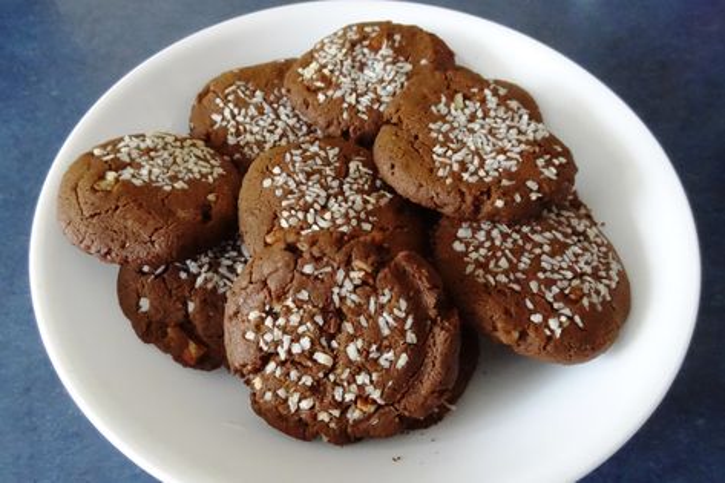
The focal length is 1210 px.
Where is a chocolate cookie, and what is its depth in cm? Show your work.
Location: (342, 341)
Edges: (226, 319), (455, 359)
Span in pixels = √((455 - 226)² + (359 - 319)²) = 232 px
Actual span ≈ 6.9 cm
Depth = focal length · actual span / span in pixels = 1210 · 6.9 / 232 = 36.0 cm
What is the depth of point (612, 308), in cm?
36.5
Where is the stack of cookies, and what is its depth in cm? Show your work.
Location: (353, 233)
Edges: (59, 215), (615, 252)
Span in pixels = √((615 - 59)² + (252 - 215)²) = 557 px
Actual span ≈ 17.2 cm
Depth = focal length · actual span / span in pixels = 1210 · 17.2 / 557 = 37.4 cm
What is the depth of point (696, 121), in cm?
49.1
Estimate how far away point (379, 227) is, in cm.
36.8
